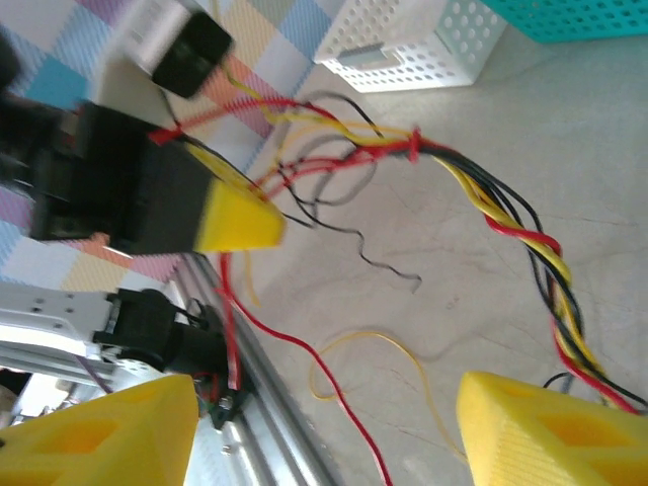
how far away is the teal basket at pixel (x=550, y=20) from the camera in this shot 31.1cm
gripper axis vs the white basket at pixel (x=383, y=45): inside 5cm? Answer yes or no. No
How much should the hand move in the plane at right angles to the fingers to point right at the teal basket at pixel (x=550, y=20)? 18.0cm right / 9.4cm up
